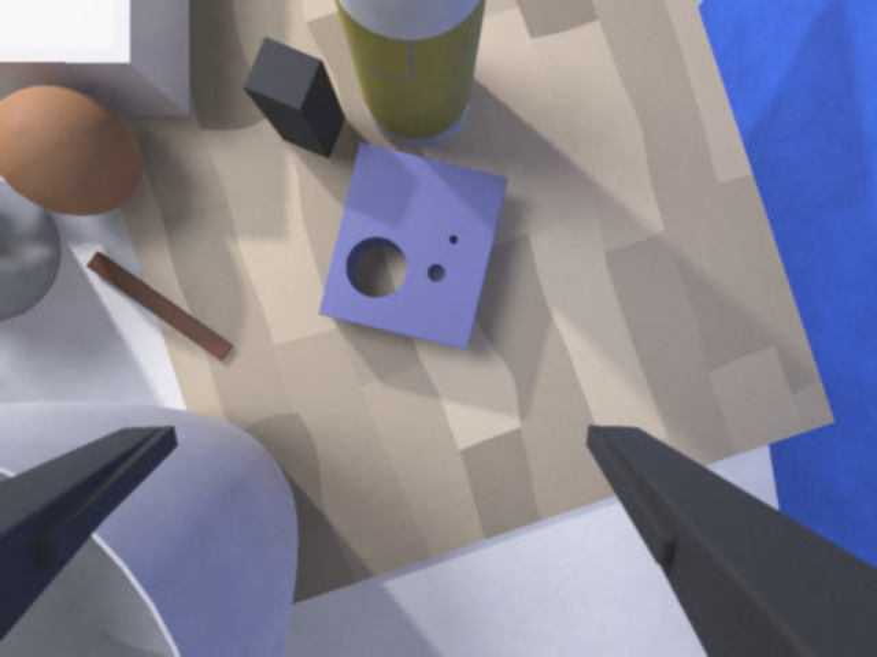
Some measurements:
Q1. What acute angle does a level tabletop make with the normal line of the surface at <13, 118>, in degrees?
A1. 81

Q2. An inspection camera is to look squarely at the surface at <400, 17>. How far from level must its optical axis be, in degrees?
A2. 0

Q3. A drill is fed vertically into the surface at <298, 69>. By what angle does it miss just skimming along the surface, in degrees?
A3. 90

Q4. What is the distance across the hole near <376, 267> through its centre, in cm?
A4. 3.5

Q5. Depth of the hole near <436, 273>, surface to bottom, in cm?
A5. 0.8

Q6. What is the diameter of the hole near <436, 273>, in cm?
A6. 1.0

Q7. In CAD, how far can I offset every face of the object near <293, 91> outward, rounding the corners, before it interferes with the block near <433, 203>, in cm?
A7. 2.2

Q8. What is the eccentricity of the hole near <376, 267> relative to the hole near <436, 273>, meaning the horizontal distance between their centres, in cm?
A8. 3.4

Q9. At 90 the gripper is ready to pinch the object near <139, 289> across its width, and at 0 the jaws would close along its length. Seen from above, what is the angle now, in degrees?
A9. 35

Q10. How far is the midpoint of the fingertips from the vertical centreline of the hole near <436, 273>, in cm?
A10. 5.5

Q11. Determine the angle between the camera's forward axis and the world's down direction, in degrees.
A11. 1

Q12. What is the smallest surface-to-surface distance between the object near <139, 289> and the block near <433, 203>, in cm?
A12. 6.3

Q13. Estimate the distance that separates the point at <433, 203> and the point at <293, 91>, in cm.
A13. 9.0

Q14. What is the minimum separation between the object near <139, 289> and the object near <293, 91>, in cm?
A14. 12.3

